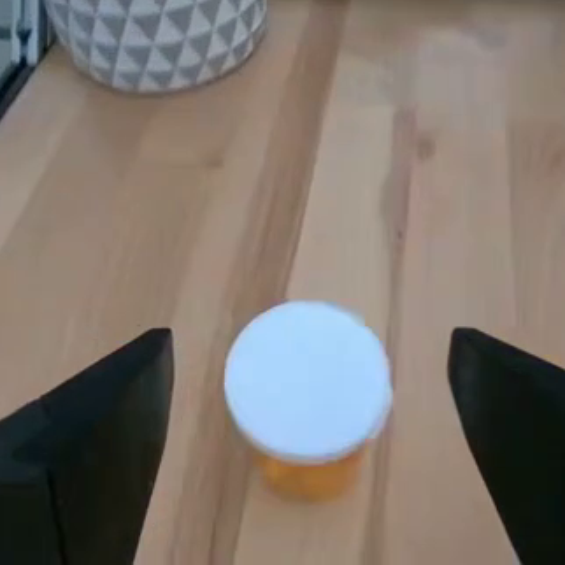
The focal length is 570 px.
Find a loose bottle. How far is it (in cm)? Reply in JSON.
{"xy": [304, 399], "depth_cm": 14.8}
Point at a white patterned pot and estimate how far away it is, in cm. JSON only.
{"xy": [144, 4], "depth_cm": 27.7}
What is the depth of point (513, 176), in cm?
27.1
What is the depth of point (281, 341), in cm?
15.7
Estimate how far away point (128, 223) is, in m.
0.273
